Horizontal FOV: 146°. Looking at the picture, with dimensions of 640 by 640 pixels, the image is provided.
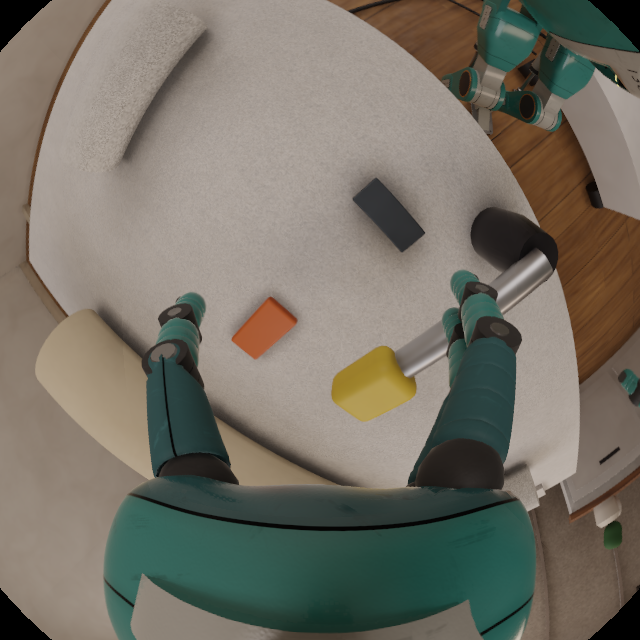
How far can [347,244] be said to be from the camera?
0.33 metres

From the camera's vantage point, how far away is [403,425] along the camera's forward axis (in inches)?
19.99

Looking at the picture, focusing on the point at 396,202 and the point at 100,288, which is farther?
the point at 100,288

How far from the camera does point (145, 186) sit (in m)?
0.30

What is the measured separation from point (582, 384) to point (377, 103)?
2390 mm

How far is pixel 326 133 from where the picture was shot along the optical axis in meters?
0.25

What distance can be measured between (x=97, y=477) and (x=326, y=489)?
2590mm

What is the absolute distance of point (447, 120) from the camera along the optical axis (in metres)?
0.21

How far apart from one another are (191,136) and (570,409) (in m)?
1.06

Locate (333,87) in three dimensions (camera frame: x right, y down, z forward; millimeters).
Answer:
(17, -285, 215)

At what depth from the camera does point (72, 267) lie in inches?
16.23

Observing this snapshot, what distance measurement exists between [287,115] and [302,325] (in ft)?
1.02

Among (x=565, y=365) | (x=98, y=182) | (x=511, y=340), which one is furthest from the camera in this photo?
(x=565, y=365)

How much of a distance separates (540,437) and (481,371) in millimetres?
864

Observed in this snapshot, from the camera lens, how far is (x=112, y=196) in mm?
314

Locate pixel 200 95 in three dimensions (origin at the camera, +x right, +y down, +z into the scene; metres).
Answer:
(-0.169, -0.317, 0.225)

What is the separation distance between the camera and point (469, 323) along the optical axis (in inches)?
3.18

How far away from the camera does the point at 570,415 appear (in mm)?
448

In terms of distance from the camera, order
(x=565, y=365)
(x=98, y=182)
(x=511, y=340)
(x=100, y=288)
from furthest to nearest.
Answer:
1. (x=100, y=288)
2. (x=565, y=365)
3. (x=98, y=182)
4. (x=511, y=340)

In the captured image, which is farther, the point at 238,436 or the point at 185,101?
the point at 238,436

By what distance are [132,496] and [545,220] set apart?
1462 mm

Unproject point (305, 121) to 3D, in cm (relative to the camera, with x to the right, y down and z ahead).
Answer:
(-1.8, -24.6, 24.4)

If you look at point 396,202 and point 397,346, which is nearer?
point 396,202
